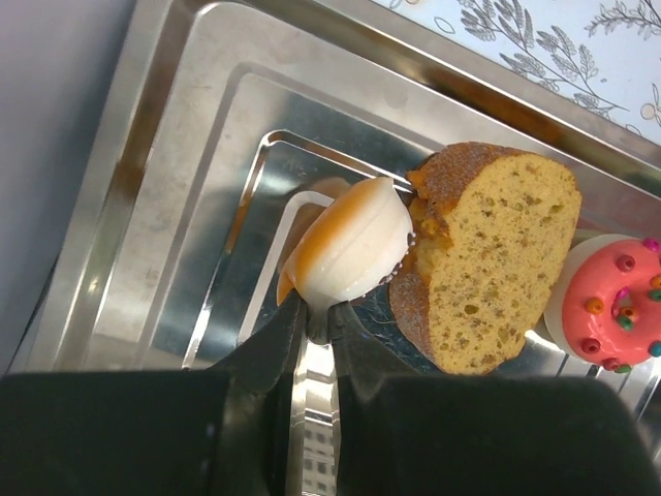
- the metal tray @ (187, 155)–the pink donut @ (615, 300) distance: 21.4 cm
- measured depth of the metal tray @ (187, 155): 18.4 cm
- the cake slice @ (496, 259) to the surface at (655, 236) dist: 11.3 cm
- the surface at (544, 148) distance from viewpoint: 20.5 cm
